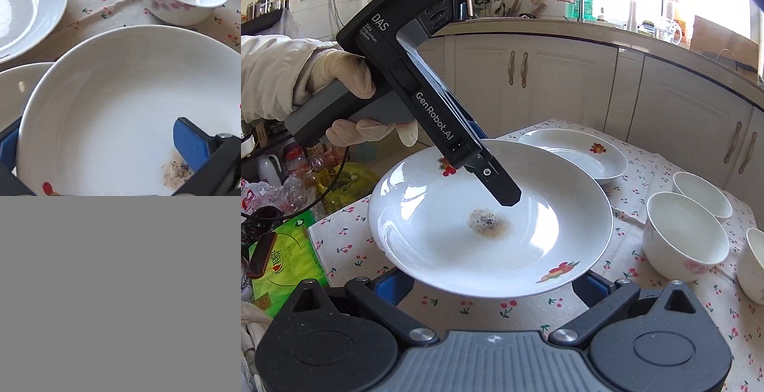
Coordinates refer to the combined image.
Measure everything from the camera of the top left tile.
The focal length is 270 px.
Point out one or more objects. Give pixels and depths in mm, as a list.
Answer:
- white plate (145,103): 171 mm

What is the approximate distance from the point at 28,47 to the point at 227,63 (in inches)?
6.00

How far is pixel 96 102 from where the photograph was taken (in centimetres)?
16.0

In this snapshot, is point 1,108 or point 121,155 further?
point 1,108

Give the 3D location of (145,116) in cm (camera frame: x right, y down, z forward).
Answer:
(1.5, 1.2, 16.9)

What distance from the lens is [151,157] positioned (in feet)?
0.524

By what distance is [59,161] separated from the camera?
0.139 meters

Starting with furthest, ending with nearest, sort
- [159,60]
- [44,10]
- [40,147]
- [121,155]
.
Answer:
[44,10], [159,60], [121,155], [40,147]

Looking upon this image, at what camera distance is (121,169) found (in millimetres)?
152

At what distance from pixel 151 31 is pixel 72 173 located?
10.0 cm

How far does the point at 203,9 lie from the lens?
0.806 ft

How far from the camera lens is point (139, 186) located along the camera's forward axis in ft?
0.488

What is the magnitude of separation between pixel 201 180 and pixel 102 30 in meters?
0.222

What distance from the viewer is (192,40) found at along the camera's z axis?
0.592 ft

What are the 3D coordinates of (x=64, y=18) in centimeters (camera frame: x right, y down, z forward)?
(-5.8, -8.3, 27.3)

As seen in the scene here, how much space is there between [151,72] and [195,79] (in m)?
0.033

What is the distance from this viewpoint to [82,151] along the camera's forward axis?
14.8cm
